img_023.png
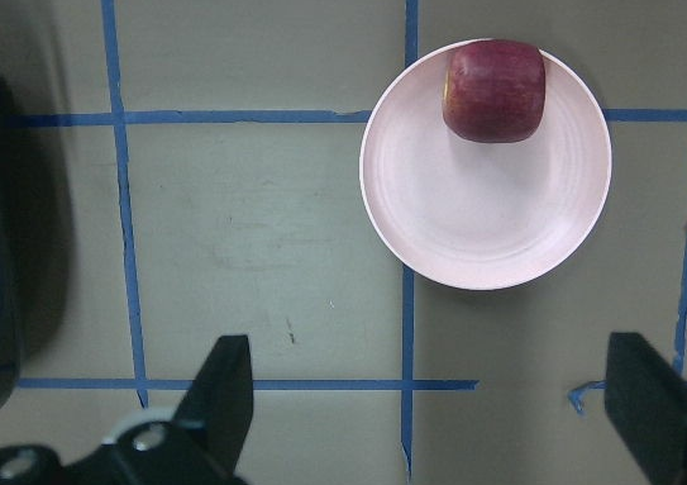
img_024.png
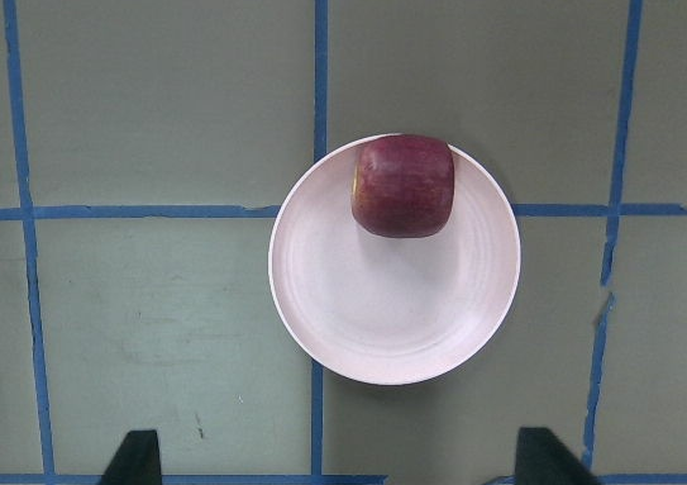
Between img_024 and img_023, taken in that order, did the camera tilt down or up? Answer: down
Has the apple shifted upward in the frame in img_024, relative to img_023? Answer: no
